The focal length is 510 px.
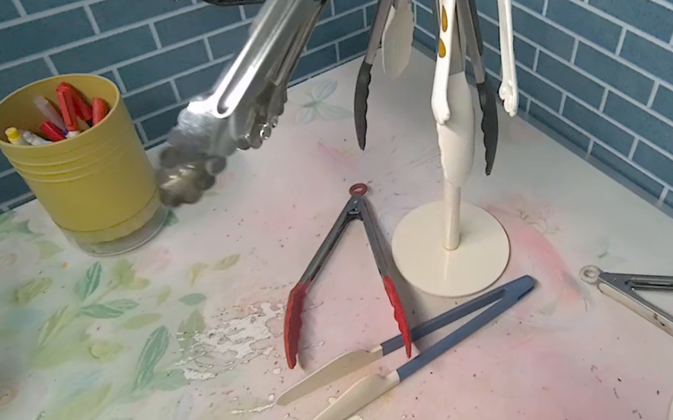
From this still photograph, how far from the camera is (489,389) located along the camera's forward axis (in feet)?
1.606

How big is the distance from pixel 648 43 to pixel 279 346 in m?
0.543

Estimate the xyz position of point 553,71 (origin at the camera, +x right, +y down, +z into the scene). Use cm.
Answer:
(32.5, -19.2, 71.5)

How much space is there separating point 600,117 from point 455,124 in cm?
39.3

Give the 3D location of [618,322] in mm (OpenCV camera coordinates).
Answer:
(313, 116, 516)

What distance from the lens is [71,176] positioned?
1.878ft

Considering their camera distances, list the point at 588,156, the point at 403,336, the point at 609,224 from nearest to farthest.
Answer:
the point at 403,336 → the point at 609,224 → the point at 588,156

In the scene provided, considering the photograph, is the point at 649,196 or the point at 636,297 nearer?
the point at 636,297

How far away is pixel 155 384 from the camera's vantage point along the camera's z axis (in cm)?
54.5

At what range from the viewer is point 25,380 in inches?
22.37

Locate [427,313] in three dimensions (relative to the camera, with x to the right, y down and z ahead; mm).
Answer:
(105, 107, 556)

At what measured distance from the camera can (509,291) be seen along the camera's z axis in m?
0.548

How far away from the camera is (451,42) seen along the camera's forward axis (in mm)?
375

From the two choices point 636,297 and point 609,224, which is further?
point 609,224

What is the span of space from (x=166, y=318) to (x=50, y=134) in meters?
0.224

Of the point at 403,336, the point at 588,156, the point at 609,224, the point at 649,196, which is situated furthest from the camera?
the point at 588,156

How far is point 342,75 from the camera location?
0.874 m

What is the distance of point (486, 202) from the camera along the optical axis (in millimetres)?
654

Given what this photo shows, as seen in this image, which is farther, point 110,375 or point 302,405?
point 110,375

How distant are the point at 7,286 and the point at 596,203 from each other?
702 mm

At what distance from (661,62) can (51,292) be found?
0.747 meters

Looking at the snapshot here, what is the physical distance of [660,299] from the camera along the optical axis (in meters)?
0.526

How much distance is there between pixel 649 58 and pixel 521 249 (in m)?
0.274
